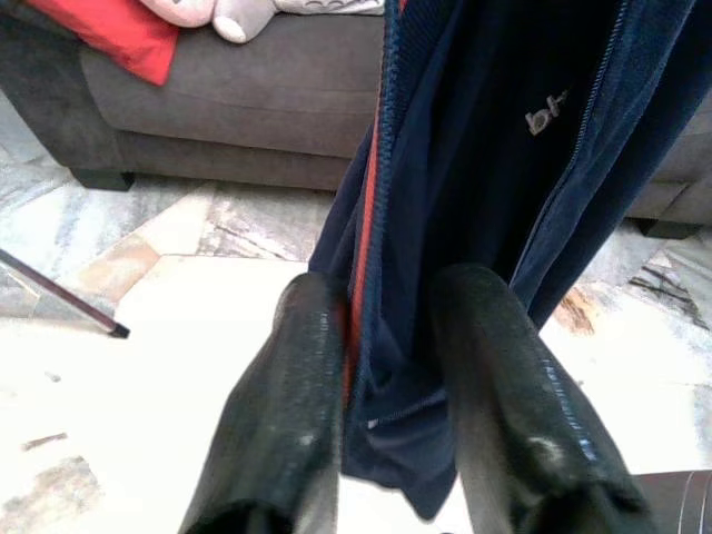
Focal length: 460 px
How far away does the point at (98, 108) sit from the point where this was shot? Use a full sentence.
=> The distance from the camera to the point at (98, 108) comes out to 38.1 in.
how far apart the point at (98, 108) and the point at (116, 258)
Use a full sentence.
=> The Euclidean distance from the point at (98, 108) to the point at (116, 258) measures 13.2 in.
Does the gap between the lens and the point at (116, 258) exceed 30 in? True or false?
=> true
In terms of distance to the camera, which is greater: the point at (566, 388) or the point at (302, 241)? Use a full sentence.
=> When the point at (566, 388) and the point at (302, 241) are compared by camera distance, the farther is the point at (302, 241).
